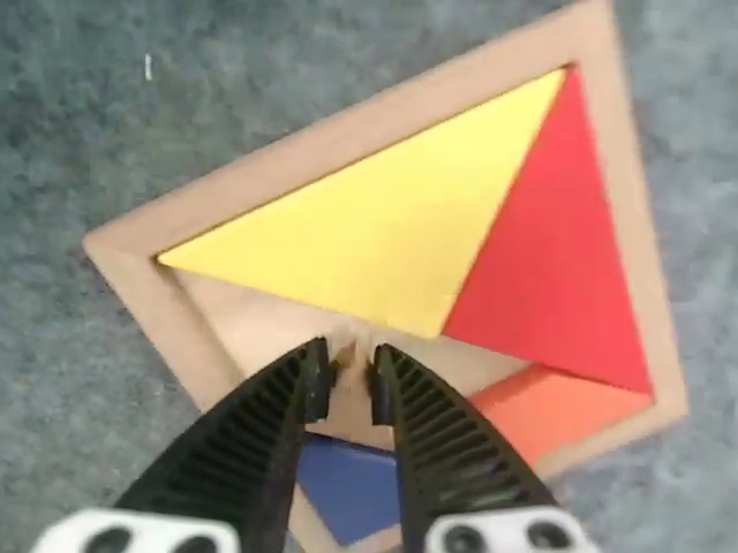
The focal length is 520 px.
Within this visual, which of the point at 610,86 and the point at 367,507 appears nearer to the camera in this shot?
the point at 610,86

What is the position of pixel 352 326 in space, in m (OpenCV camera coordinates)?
(-0.003, 0.015, 0.145)

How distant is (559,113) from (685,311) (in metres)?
0.088

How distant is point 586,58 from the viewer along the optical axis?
0.122 metres

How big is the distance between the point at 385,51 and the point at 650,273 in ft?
0.314

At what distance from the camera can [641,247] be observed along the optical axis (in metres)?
0.145

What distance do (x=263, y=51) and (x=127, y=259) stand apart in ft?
0.187

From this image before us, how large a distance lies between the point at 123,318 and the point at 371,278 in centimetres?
6.5

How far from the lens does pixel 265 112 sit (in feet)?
0.408

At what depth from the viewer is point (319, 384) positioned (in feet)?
0.379

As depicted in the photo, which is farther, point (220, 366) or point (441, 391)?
point (220, 366)

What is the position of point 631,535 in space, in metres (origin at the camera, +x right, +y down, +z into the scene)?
(0.105, 0.104, 0.207)

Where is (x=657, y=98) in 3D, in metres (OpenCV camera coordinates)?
(0.080, -0.047, 0.142)

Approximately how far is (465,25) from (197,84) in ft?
0.214

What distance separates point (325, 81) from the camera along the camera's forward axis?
4.89 inches

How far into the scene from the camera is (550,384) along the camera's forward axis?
15.7 cm

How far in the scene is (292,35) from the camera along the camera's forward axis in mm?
119

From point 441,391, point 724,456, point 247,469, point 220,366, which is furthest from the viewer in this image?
point 724,456

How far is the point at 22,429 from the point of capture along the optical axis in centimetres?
14.2

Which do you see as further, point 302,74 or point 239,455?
point 302,74

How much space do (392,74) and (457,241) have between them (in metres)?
0.044

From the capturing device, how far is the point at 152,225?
119mm

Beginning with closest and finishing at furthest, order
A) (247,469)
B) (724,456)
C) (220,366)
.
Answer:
(247,469) < (220,366) < (724,456)
